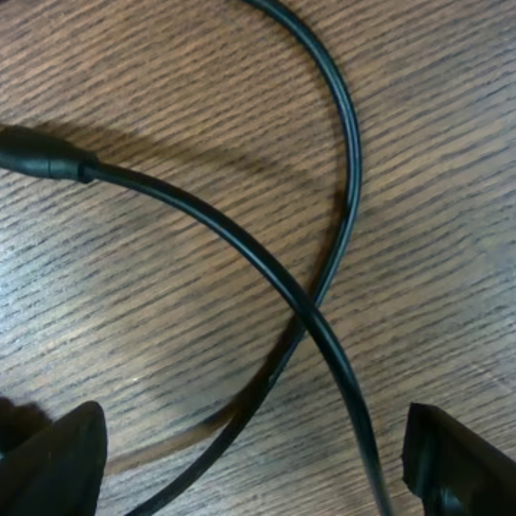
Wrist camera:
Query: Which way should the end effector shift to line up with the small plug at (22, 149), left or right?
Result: Left.
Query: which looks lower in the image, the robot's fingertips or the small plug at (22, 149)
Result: The robot's fingertips.
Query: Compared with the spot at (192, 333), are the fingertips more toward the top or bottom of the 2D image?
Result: Bottom.
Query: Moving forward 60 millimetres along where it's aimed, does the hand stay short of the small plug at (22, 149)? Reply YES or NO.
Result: NO.
